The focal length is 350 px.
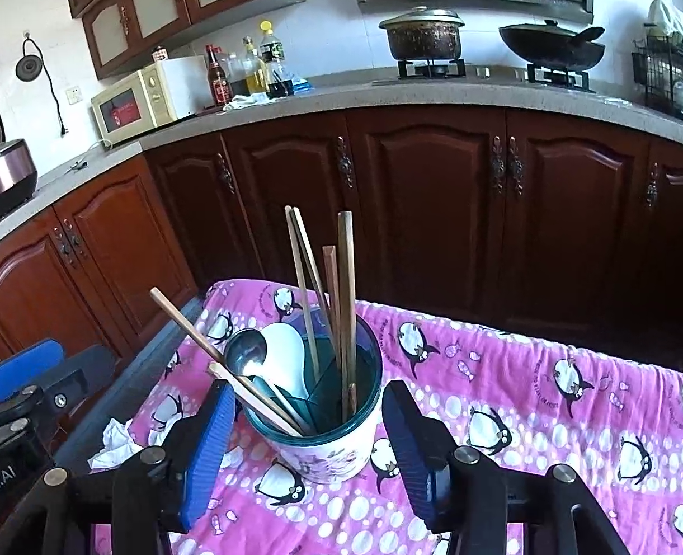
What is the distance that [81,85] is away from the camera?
3.770ft

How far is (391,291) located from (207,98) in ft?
3.82

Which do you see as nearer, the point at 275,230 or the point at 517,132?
the point at 517,132

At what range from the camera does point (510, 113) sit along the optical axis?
0.66 metres

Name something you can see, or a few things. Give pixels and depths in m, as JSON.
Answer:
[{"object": "utensil holder", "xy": [325, 408], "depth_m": 0.311}, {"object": "pink penguin cloth", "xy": [552, 408], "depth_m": 0.306}]

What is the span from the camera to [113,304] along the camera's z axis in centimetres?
104.1

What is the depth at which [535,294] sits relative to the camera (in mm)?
907

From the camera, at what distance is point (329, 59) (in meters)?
1.22

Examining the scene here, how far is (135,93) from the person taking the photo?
3.653 feet

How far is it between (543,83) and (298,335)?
37.86 inches

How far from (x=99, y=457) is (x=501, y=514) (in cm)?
44.8

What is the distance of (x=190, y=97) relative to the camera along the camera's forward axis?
1242mm

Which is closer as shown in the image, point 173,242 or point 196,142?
point 196,142

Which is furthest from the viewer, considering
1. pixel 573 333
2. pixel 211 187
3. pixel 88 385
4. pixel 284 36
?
pixel 284 36

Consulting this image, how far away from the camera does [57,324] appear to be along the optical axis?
82.2 cm

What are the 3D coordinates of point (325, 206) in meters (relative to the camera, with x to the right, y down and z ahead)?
(-0.045, -0.207, 0.999)

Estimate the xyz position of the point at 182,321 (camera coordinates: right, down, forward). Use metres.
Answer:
(-0.129, 0.035, 0.257)

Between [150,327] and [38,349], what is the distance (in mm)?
1247
